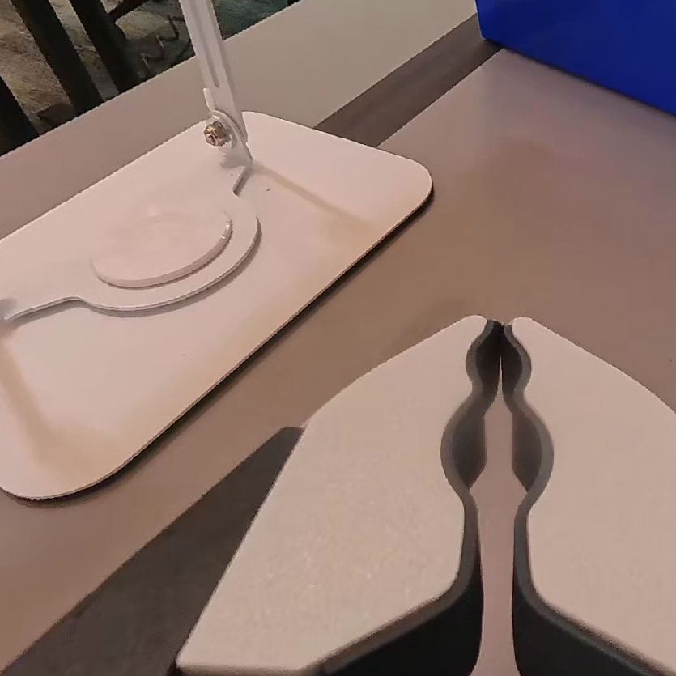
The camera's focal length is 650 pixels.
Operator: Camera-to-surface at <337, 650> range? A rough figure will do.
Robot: 7 centimetres
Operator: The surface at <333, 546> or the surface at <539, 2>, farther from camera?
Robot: The surface at <539, 2>
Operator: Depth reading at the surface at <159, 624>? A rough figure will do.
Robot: 7 centimetres
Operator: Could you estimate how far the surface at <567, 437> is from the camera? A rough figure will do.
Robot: 9 centimetres
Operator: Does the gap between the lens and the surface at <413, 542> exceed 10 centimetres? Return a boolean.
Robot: False
